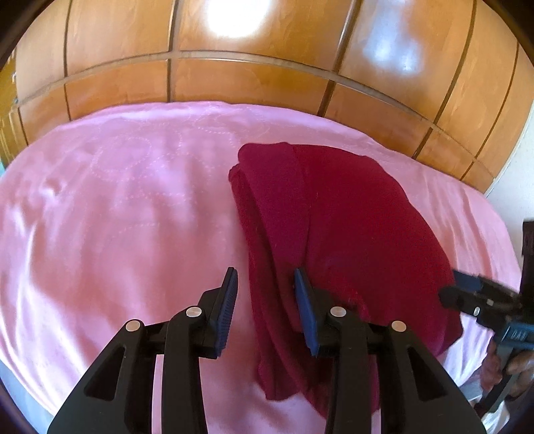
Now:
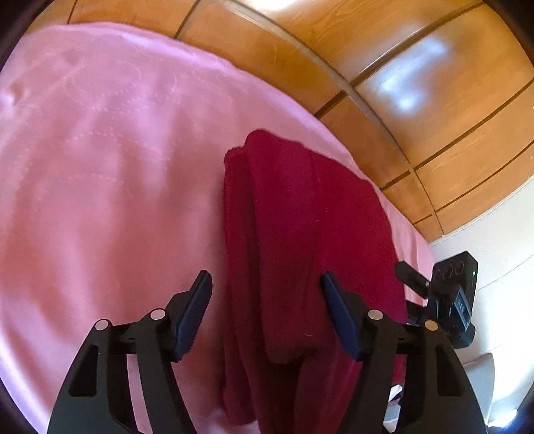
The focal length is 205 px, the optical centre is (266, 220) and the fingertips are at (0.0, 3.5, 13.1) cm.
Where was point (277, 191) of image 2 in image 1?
[266, 191]
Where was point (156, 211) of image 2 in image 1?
[188, 238]
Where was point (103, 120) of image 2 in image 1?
[133, 186]
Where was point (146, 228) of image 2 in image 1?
[182, 251]
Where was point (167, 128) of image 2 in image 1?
[184, 176]
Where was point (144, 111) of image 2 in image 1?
[162, 169]
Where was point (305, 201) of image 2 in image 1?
[296, 193]
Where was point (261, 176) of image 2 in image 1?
[252, 185]
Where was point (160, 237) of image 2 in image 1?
[194, 255]
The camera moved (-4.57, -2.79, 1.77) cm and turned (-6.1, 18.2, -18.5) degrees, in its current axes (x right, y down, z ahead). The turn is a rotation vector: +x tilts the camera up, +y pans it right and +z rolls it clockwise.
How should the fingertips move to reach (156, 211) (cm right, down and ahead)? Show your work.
Match in image 1: (188, 238)
Lens distortion: too large to triangulate
Estimated depth: about 13.3 cm
Right of the camera: about -8.0 cm
Down from the camera: about -0.6 cm
From the fingertips = (right, down, depth) - fingertips = (-8.0, -0.6, 13.3) - (0.0, 3.5, 13.1) = (-8.0, -4.1, 0.2) cm
If I closed now, would that point be between the fingertips? no
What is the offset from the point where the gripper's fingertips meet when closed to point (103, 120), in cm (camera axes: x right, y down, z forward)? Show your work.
Match in image 1: (133, 186)
Lens distortion: too large to triangulate
Estimated depth: about 12.7 cm
Right of the camera: about -15.1 cm
Down from the camera: about -9.2 cm
From the fingertips = (right, down, depth) - fingertips = (-15.1, -9.2, 12.7) - (0.0, 3.5, 13.1) = (-15.1, -12.7, -0.4) cm
If I closed now, would that point be between the fingertips? no
